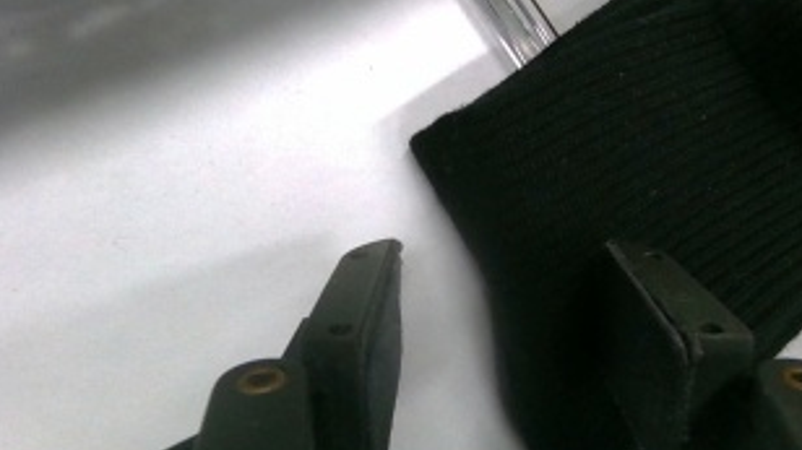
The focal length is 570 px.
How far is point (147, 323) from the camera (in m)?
0.100
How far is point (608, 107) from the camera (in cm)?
11.1
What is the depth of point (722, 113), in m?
0.121
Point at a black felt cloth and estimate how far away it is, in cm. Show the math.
Position in the image: (722, 128)
Edge pixels: (583, 24), (795, 332)
Span in pixels = sqrt((795 - 583)^2 + (332 - 24)^2) = 374 px
Physical span ≈ 7.5 cm
Distance = focal length * physical span / span in pixels = 570 * 7.5 / 374 = 11.4 cm
